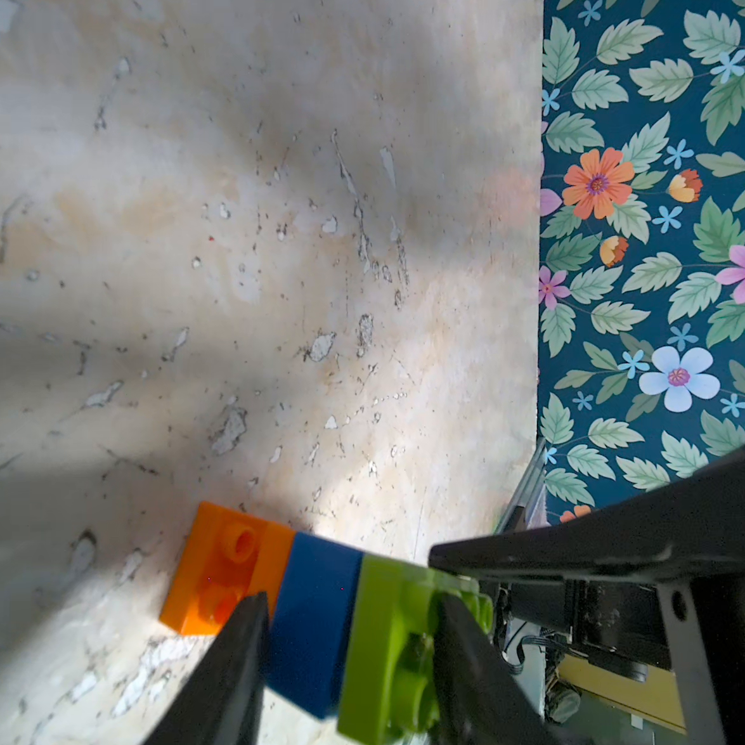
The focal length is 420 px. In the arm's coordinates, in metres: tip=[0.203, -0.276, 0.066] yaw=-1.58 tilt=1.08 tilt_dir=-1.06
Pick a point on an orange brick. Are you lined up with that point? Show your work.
Orange brick: at (222, 572)
Where the gripper would land if lowered vertically: (354, 615)
Offset right in the image: about -0.003 m
Offset up in the image: about 0.002 m
Image right, in the arm's axes = (cos(yaw), sin(yaw)) = (cos(-1.58), sin(-1.58)) = (-0.009, -1.000)
Image up, in the arm's axes = (-sin(yaw), cos(yaw)) = (1.000, -0.009)
Move = offset right * image right + offset up * image up = -0.003 * (-0.009, -1.000) + 0.002 * (1.000, -0.009) = (0.002, 0.003) m
Target = tip + move = (0.203, -0.276) + (0.002, 0.003) = (0.205, -0.273) m
Distance to move = sqrt(0.002^2 + 0.003^2) = 0.004 m
Lined up (within 0.02 m)? 0.004 < 0.02, so yes
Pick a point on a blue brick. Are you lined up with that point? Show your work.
Blue brick: at (313, 625)
Where the gripper would land if lowered vertically: (354, 615)
Offset right in the image: about -0.009 m
Offset up in the image: about 0.001 m
Image right, in the arm's axes = (cos(yaw), sin(yaw)) = (cos(-1.58), sin(-1.58)) = (-0.009, -1.000)
Image up, in the arm's axes = (-sin(yaw), cos(yaw)) = (1.000, -0.009)
Move = offset right * image right + offset up * image up = -0.009 * (-0.009, -1.000) + 0.001 * (1.000, -0.009) = (0.001, 0.009) m
Target = tip + move = (0.203, -0.276) + (0.001, 0.009) = (0.204, -0.267) m
Distance to move = sqrt(0.001^2 + 0.009^2) = 0.009 m
Lined up (within 0.02 m)? 0.009 < 0.02, so yes
